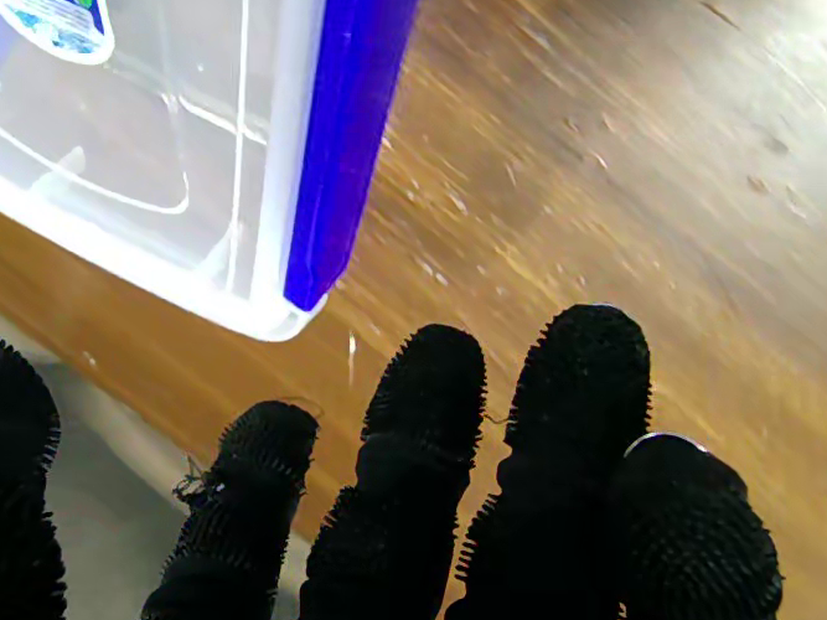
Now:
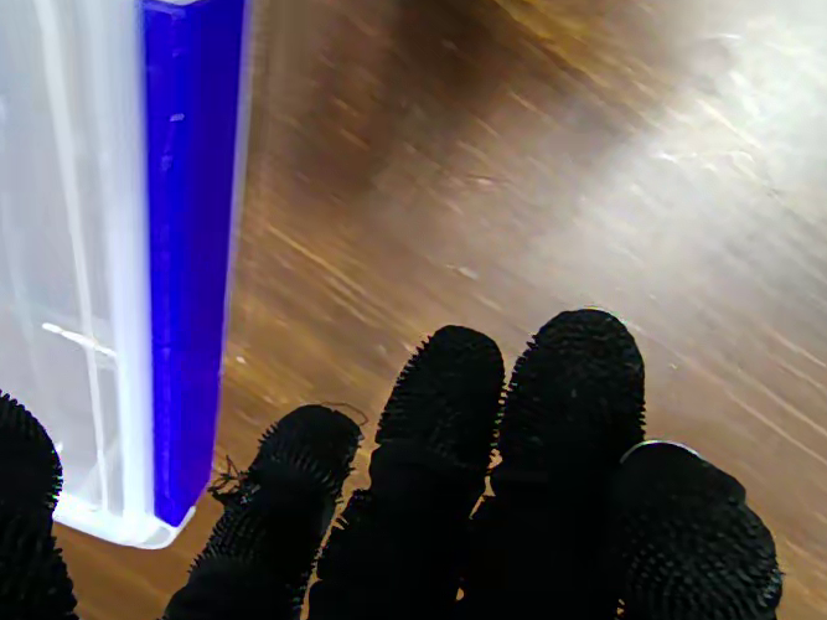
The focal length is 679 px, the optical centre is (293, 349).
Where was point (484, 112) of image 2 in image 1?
out of view
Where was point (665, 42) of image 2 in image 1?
out of view
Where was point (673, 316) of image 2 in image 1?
out of view
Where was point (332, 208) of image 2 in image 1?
out of view
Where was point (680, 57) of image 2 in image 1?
out of view
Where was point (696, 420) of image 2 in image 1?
out of view
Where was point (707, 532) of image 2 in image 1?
on the gripper
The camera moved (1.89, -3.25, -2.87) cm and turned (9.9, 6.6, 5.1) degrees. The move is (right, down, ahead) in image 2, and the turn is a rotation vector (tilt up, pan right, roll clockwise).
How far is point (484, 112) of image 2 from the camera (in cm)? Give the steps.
Same point in image 1: out of view, so can't triangulate
Depth by eye ≈ 16.4 cm
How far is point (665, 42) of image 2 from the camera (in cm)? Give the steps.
Same point in image 1: out of view, so can't triangulate
Depth by eye ≈ 14.2 cm
